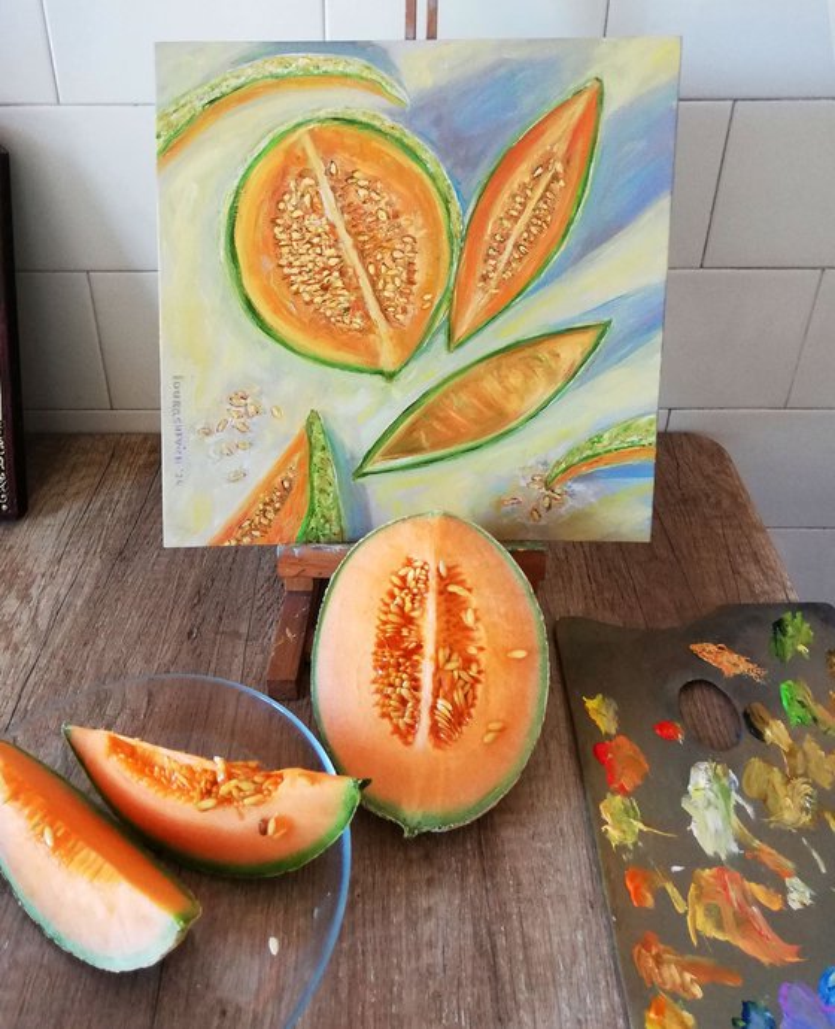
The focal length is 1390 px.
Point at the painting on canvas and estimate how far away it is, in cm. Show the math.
Pixel: (412, 285)
Endpoints: (166, 406), (671, 160)
Apparent size = sqrt((671 - 166)^2 + (406 - 160)^2) = 562 px
True size ≈ 33.0 cm
Distance from the camera = focal length * true size / apparent size = 1390 * 33.0 / 562 = 81.6 cm
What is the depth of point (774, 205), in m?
0.98
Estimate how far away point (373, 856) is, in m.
0.75
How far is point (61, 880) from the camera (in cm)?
69.2
